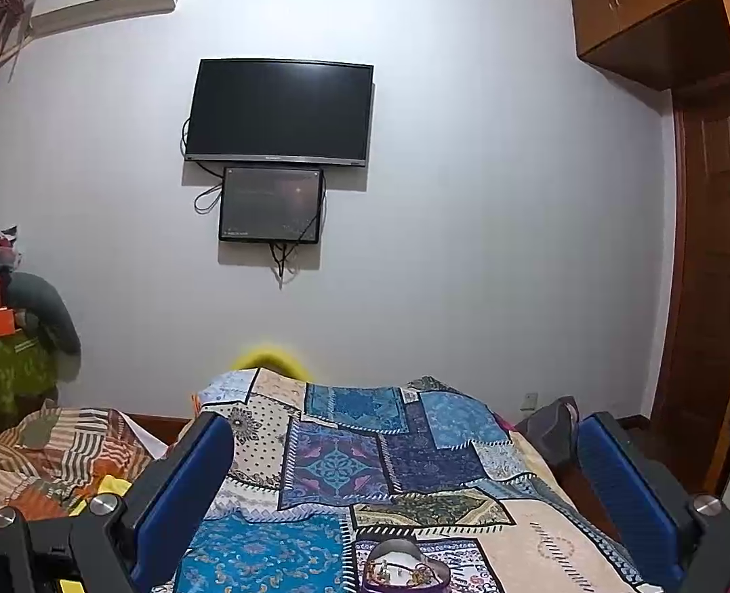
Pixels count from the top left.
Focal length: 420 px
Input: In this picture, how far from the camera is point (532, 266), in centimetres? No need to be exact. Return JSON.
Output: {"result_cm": 180}
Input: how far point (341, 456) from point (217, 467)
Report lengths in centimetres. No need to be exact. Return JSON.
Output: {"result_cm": 75}
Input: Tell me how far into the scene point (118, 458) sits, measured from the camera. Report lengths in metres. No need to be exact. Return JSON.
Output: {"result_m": 0.92}
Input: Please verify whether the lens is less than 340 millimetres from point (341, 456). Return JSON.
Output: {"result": false}
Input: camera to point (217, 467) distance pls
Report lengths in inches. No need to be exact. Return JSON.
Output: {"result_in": 4}
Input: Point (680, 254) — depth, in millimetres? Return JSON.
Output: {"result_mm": 1775}
